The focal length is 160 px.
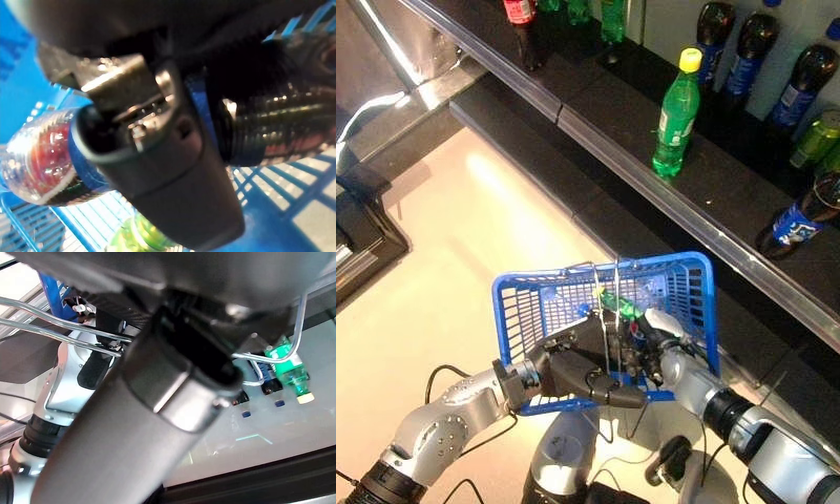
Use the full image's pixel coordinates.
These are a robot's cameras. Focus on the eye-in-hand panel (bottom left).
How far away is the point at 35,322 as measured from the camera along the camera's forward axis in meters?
0.675

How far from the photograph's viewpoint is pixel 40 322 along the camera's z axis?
2.202ft
